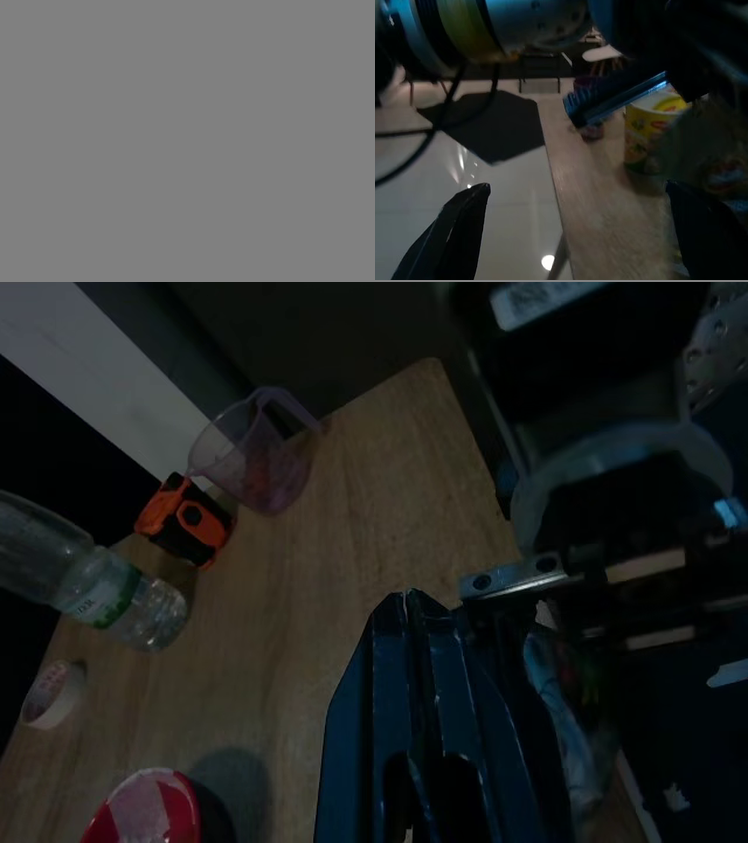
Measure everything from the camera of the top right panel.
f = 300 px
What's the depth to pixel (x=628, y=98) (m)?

About 0.110 metres from the camera.

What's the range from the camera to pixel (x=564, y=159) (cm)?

Its depth is about 46.7 centimetres.

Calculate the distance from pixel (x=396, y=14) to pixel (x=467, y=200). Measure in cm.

13.8 centimetres

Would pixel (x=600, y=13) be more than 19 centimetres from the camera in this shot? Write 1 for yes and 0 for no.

0

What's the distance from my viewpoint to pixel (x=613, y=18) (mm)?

Its depth is about 128 millimetres.

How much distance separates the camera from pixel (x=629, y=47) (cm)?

I'd estimate 13.6 centimetres.

